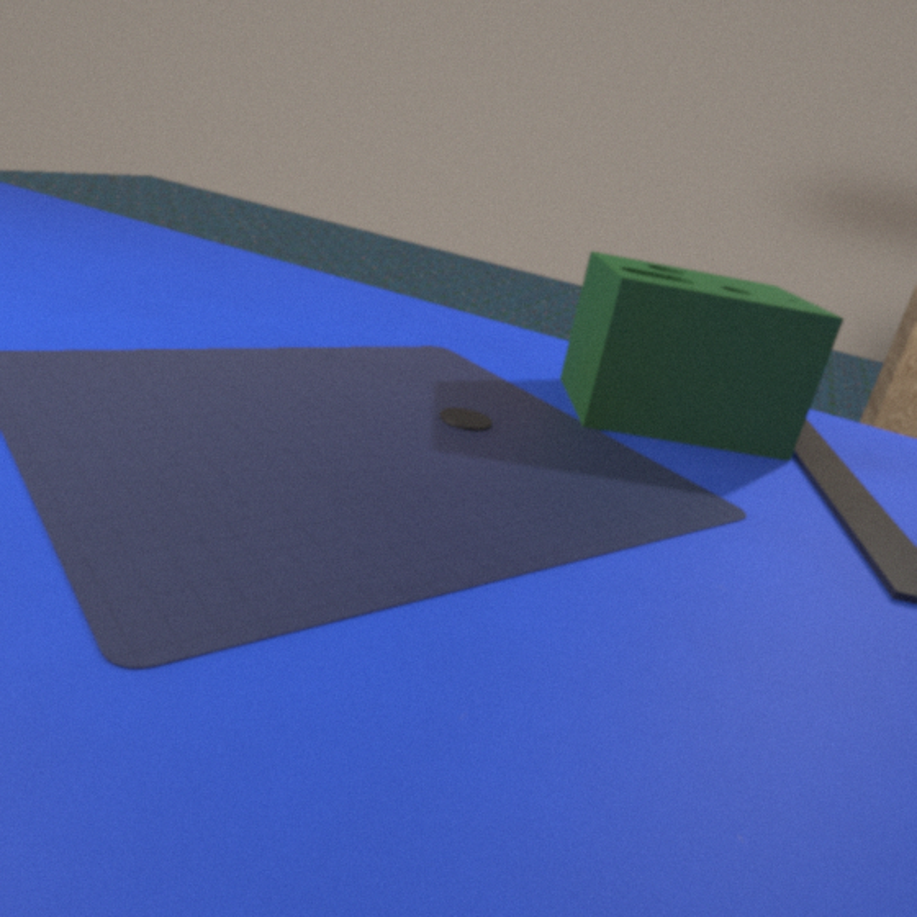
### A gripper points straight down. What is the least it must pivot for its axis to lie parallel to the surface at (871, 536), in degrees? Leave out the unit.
90

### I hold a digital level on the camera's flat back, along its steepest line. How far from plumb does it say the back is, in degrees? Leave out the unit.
22

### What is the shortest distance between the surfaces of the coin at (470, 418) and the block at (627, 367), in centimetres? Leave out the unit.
5.1

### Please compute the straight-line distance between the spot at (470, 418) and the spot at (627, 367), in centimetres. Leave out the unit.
8.2

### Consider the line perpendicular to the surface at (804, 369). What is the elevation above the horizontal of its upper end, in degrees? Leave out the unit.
0

